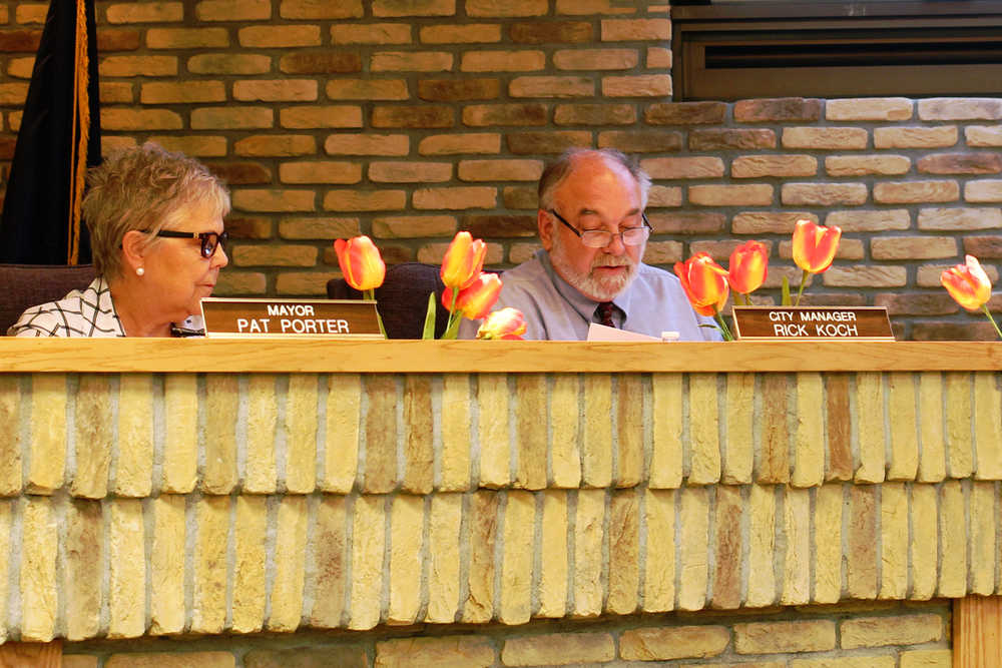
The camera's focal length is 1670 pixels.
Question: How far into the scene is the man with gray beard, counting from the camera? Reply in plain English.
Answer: The distance between the lens and the man with gray beard is 9.3 ft.

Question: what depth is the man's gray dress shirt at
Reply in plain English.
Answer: From where the picture was taken, the man's gray dress shirt is about 9.5 ft away.

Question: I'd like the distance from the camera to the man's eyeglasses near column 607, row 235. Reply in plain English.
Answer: The depth of the man's eyeglasses near column 607, row 235 is 9.3 ft.

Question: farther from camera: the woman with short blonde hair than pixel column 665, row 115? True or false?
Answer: false

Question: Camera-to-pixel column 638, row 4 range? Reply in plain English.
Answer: Along the camera's viewing axis, pixel column 638, row 4 is 11.0 ft out.

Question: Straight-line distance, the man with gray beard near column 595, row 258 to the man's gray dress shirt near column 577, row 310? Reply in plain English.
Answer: From the man with gray beard near column 595, row 258 to the man's gray dress shirt near column 577, row 310 it is 0.4 ft.

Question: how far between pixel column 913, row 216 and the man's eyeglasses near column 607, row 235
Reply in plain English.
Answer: The real-world distance between pixel column 913, row 216 and the man's eyeglasses near column 607, row 235 is approximately 2.7 ft.

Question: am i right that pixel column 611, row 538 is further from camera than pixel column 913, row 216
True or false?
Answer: false

